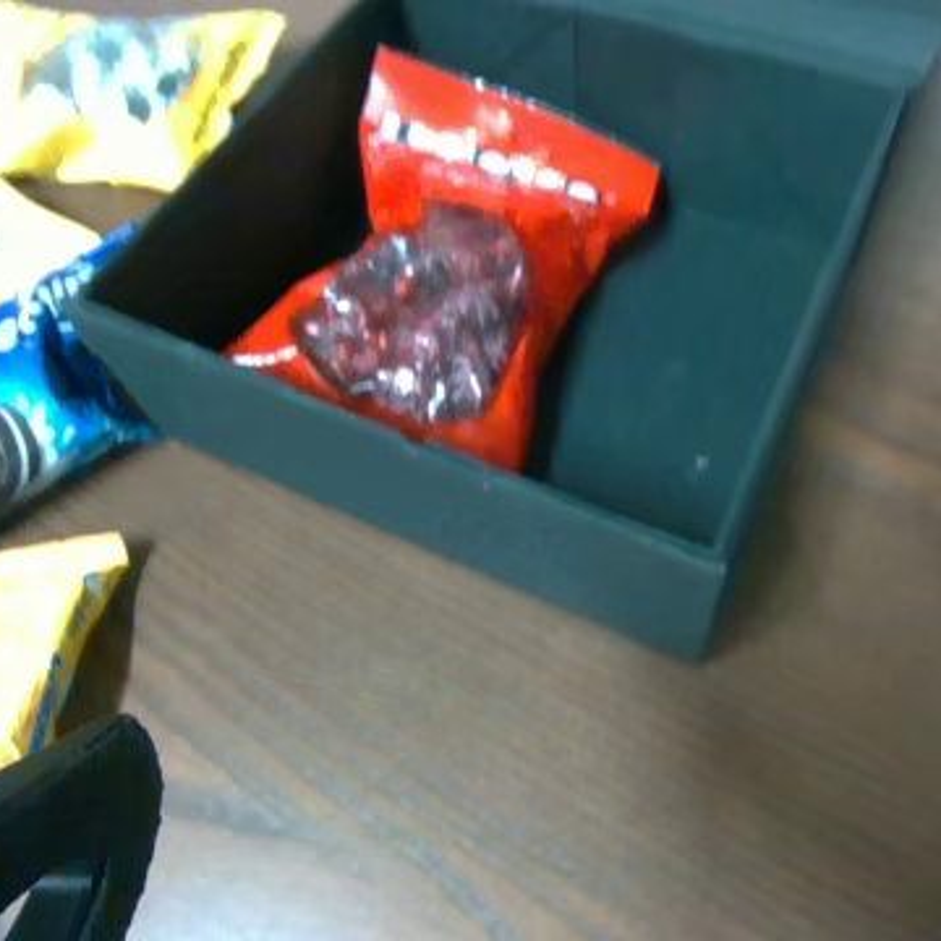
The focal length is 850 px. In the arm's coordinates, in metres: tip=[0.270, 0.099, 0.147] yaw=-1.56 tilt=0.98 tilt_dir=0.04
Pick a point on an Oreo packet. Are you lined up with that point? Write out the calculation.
Oreo packet: pixel (24, 427)
Going straight down, the gripper lands at: (591, 900)
Gap right in the picture ≈ -0.180 m
Gap up in the picture ≈ 0.133 m
Picture right, in the arm's axes = (cos(yaw), sin(yaw)) = (cos(-1.56), sin(-1.56)) = (0.011, -1.000)
Picture up, in the arm's axes = (-sin(yaw), cos(yaw)) = (1.000, 0.011)
Move = gap right × picture right + gap up × picture up = -0.180 × (0.011, -1.000) + 0.133 × (1.000, 0.011) = (0.131, 0.181) m
Target = tip + move = (0.270, 0.099) + (0.131, 0.181) = (0.401, 0.280) m
Length of the move = √(0.131² + 0.181²) = 0.223 m
Lined up (within 0.02 m)? 0.223 ≥ 0.02, so no
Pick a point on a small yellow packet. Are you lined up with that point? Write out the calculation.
Small yellow packet: pixel (6, 605)
Going straight down, the gripper lands at: (591, 900)
Gap right in the picture ≈ -0.173 m
Gap up in the picture ≈ 0.077 m
Picture right, in the arm's axes = (cos(yaw), sin(yaw)) = (cos(-1.56), sin(-1.56)) = (0.011, -1.000)
Picture up, in the arm's axes = (-sin(yaw), cos(yaw)) = (1.000, 0.011)
Move = gap right × picture right + gap up × picture up = -0.173 × (0.011, -1.000) + 0.077 × (1.000, 0.011) = (0.075, 0.174) m
Target = tip + move = (0.270, 0.099) + (0.075, 0.174) = (0.345, 0.273) m
Length of the move = √(0.075² + 0.174²) = 0.189 m
Lined up (within 0.02 m)? 0.189 ≥ 0.02, so no
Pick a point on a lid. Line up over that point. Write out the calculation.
Lid: pixel (861, 37)
Going straight down, the gripper lands at: (591, 900)
Gap right in the picture ≈ 0.097 m
Gap up in the picture ≈ 0.254 m
Picture right, in the arm's axes = (cos(yaw), sin(yaw)) = (cos(-1.56), sin(-1.56)) = (0.011, -1.000)
Picture up, in the arm's axes = (-sin(yaw), cos(yaw)) = (1.000, 0.011)
Move = gap right × picture right + gap up × picture up = 0.097 × (0.011, -1.000) + 0.254 × (1.000, 0.011) = (0.255, -0.094) m
Target = tip + move = (0.270, 0.099) + (0.255, -0.094) = (0.525, 0.005) m
Length of the move = √(0.255² + (-0.094)²) = 0.272 m
Lined up to begin with (within 0.02 m)? 0.272 ≥ 0.02, so no
